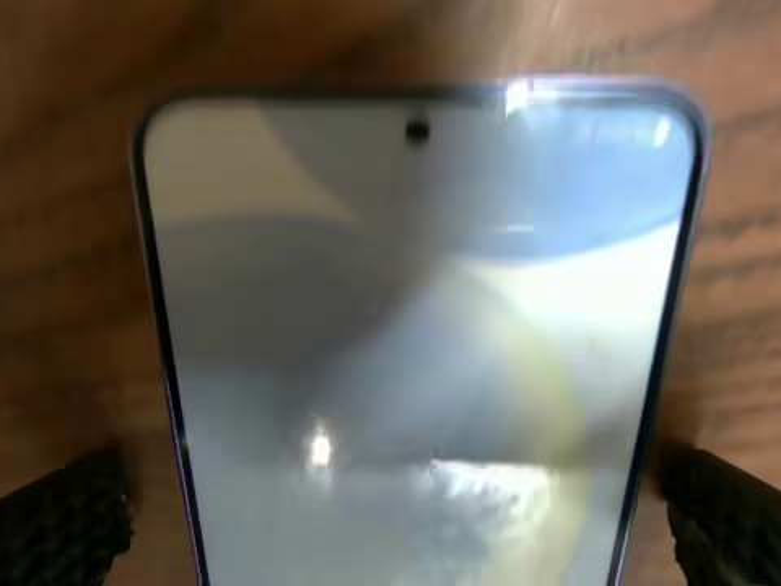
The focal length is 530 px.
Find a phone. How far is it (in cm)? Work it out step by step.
Position in the image: (415, 244)
Edge pixels: (158, 332), (669, 332)
Size in pixels = 669 - 158 = 511 px
Physical size ≈ 7.7 cm
Distance from the camera = focal length * physical size / size in pixels = 530 * 7.7 / 511 = 8.0 cm
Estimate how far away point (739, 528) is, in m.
0.08
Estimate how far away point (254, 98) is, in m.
0.07
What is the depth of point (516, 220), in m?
0.07
